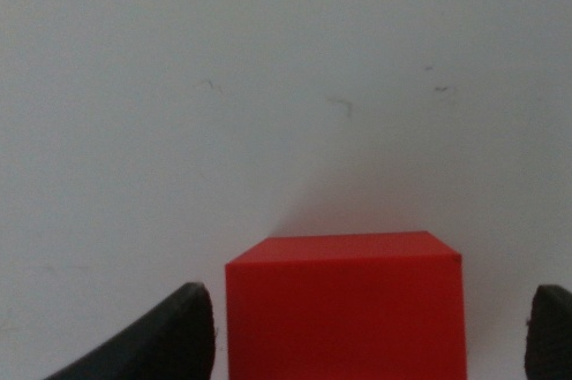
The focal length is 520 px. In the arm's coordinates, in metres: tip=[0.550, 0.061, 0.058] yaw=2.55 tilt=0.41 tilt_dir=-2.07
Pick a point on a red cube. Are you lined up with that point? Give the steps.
Red cube: at (346, 309)
Spot straight below the gripper: (373, 320)
Gap right in the picture ≈ -0.006 m
Gap up in the picture ≈ 0.003 m
Picture right, in the arm's axes = (cos(yaw), sin(yaw)) = (cos(2.55), sin(2.55)) = (-0.830, 0.558)
Picture up, in the arm's axes = (-sin(yaw), cos(yaw)) = (-0.558, -0.830)
Move = gap right * picture right + gap up * picture up = -0.006 * (-0.830, 0.558) + 0.003 * (-0.558, -0.830) = (0.003, -0.006) m
Goal = tip + move = (0.550, 0.061) + (0.003, -0.006) = (0.553, 0.055) m
Length of the move = sqrt(0.003^2 + (-0.006)^2) = 0.007 m
Lined up (within 0.02 m)? 0.007 < 0.02, so yes
